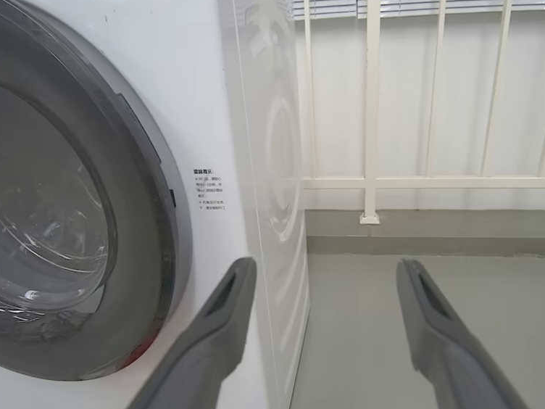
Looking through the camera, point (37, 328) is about 49.0cm away.
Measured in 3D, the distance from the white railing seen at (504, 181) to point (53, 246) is 117.1cm.
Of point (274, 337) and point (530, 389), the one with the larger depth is point (530, 389).
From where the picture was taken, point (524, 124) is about 104.9cm away.
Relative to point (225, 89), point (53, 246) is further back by 18.6cm.
